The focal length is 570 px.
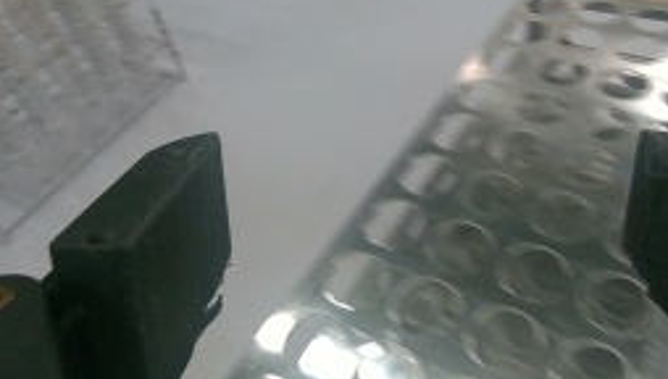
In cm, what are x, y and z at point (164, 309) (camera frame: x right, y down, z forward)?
(-2.2, 1.6, 7.8)

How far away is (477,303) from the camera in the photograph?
236 millimetres

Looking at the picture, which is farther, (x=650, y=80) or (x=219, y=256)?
(x=650, y=80)

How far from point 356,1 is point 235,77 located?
0.113 meters

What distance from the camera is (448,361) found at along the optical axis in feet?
0.733

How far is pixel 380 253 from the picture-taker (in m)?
0.267

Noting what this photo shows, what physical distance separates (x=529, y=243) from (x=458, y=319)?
49 millimetres

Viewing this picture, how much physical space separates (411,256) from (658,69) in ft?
0.591

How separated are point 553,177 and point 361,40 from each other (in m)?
0.181

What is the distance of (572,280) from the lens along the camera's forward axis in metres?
0.231

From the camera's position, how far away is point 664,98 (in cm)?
28.7

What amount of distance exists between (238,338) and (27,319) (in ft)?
0.648

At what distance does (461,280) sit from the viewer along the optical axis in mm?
245

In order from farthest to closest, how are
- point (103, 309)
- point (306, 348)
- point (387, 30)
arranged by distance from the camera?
point (387, 30) > point (306, 348) > point (103, 309)

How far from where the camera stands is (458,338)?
22.9 cm

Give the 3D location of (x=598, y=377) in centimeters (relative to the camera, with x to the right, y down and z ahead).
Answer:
(9.8, 6.9, 20.4)

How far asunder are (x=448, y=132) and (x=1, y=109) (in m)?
0.234

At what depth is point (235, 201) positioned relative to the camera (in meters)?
0.314

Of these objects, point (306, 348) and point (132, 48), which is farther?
point (132, 48)

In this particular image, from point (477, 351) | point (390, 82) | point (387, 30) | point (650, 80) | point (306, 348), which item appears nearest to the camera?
point (477, 351)

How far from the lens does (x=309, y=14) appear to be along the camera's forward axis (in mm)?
432

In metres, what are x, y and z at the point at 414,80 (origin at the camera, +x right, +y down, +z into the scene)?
(0.051, -0.068, 0.353)

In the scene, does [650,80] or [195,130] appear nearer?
[650,80]
